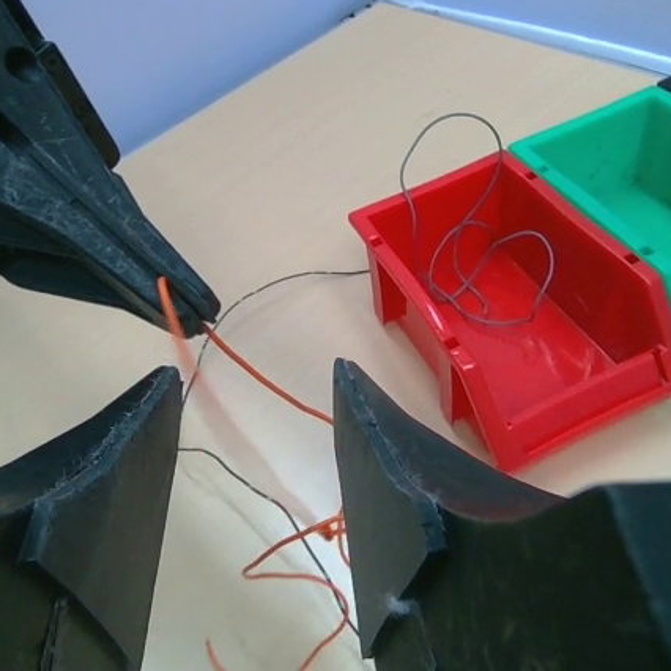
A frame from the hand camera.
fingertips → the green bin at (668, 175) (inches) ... 16.4
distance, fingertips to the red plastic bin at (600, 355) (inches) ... 12.3
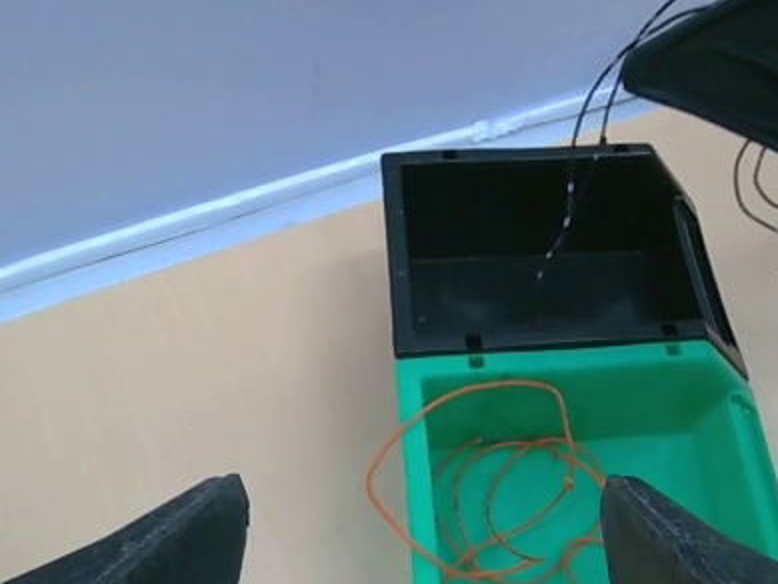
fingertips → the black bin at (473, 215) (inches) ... 11.7
